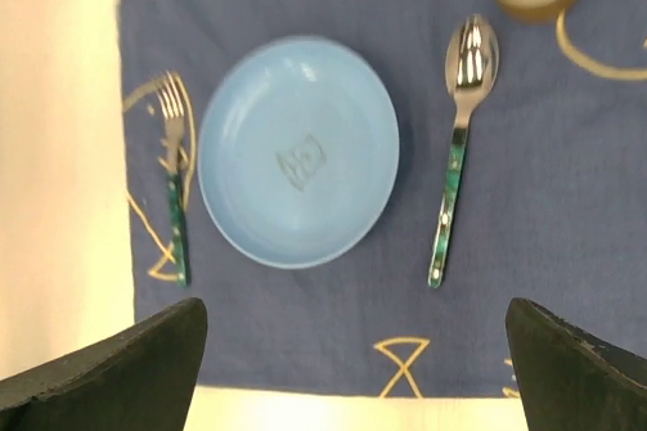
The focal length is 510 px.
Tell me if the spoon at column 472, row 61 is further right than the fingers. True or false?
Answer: True.
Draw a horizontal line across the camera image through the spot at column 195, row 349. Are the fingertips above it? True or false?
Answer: True.
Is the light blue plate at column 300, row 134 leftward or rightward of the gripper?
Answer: Left.
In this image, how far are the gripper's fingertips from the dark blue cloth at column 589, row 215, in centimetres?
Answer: Around 28.6 centimetres.
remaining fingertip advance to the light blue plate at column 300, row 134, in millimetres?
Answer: Around 288 millimetres.
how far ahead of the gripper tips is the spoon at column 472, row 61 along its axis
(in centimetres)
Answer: Around 27.4 centimetres.
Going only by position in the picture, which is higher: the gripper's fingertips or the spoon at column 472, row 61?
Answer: The spoon at column 472, row 61.
